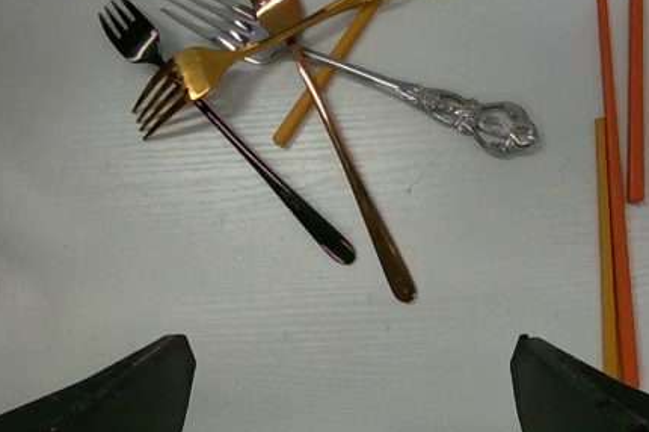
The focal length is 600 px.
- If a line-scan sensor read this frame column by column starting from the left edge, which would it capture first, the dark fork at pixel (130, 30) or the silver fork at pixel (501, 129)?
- the dark fork
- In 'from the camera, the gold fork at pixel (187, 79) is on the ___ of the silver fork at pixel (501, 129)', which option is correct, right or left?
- left
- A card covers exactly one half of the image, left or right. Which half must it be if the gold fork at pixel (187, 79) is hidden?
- left
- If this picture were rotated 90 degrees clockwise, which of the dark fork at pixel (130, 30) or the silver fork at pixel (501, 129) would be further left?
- the silver fork
